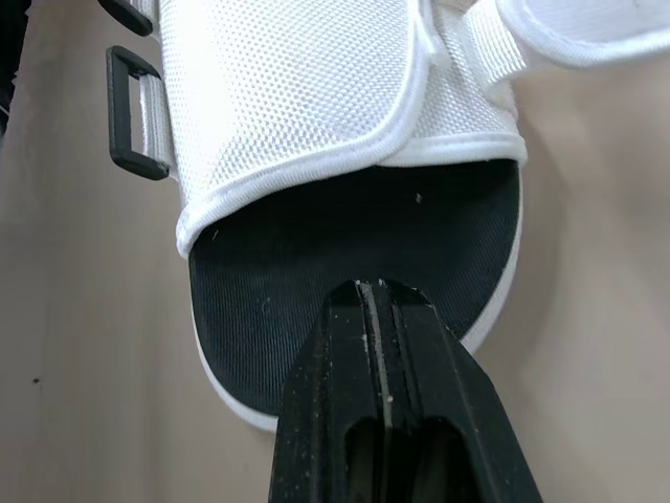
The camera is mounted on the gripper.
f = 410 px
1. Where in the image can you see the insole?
(345, 252)
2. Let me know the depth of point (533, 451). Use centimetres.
10.7
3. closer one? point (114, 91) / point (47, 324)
point (114, 91)
